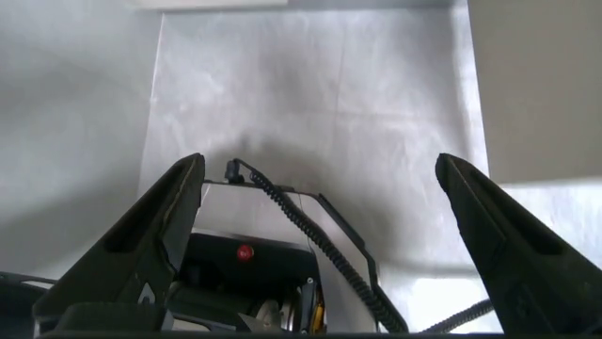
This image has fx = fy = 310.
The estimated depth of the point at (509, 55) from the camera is 43.3 cm.
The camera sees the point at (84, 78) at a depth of 72.1 cm.
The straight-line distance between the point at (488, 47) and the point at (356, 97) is 32.0 cm.
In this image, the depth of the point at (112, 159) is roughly 82.0 cm.
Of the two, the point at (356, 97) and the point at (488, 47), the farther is the point at (356, 97).
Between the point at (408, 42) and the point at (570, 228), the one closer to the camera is the point at (570, 228).
